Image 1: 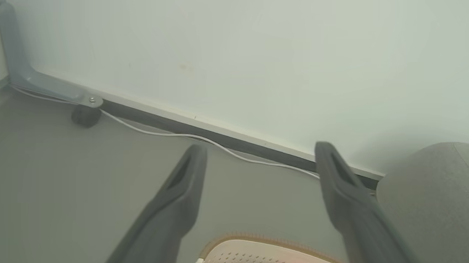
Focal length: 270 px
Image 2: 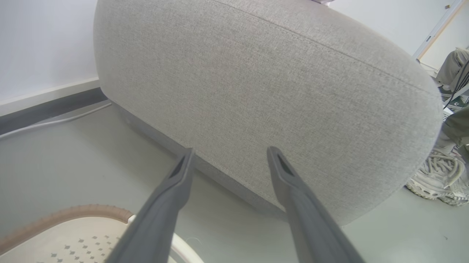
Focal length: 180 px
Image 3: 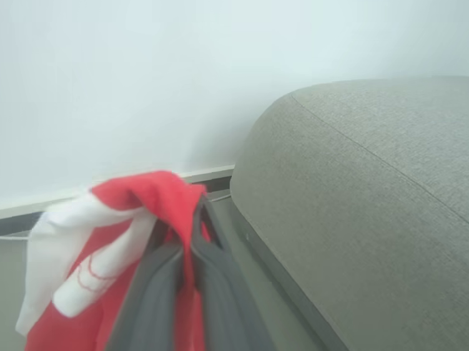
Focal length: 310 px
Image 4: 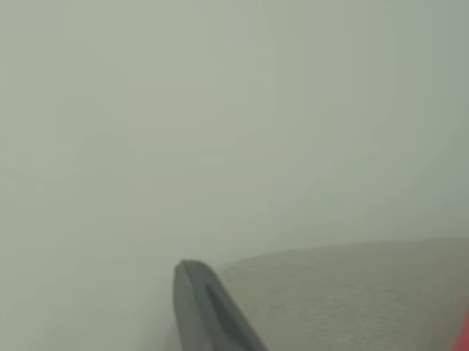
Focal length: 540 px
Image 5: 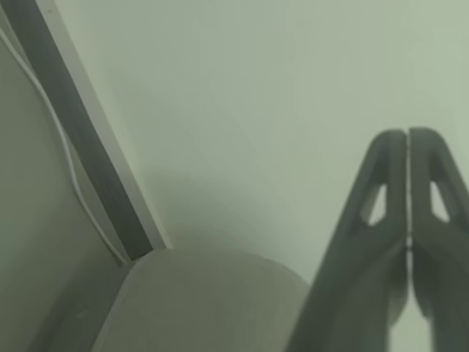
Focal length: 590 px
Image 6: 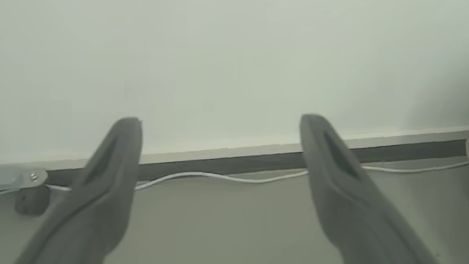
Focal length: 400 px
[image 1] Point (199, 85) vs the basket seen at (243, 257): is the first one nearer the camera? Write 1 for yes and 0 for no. 0
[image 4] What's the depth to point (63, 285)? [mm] Approx. 677 millimeters.
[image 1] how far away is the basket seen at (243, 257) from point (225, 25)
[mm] Approx. 467 millimeters.
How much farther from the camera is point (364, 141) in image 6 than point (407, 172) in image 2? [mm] 612 millimeters.
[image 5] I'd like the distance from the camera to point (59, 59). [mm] Approx. 814 millimeters.
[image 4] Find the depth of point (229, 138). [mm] Approx. 629 millimeters.
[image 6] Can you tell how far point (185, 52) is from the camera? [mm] Approx. 658 millimeters.
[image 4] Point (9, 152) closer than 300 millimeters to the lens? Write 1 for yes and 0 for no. 0
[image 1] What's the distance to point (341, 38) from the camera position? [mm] Approx. 568 millimeters.
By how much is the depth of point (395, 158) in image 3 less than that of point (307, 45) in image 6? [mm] 297 millimeters.
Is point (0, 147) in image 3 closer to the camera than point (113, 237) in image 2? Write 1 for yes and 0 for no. 0
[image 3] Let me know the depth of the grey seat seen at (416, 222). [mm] Approx. 339 millimeters.
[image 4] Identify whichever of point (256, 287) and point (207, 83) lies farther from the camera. Point (207, 83).
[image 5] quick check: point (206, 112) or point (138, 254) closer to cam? Point (206, 112).
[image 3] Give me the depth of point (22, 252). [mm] Approx. 519 millimeters.
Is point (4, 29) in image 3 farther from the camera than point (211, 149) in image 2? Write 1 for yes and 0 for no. 1
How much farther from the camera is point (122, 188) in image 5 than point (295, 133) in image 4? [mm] 303 millimeters.
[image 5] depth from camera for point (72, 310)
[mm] Approx. 913 millimeters.
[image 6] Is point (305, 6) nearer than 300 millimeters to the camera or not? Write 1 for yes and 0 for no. 0
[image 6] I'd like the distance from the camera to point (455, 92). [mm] Approx. 768 millimeters.
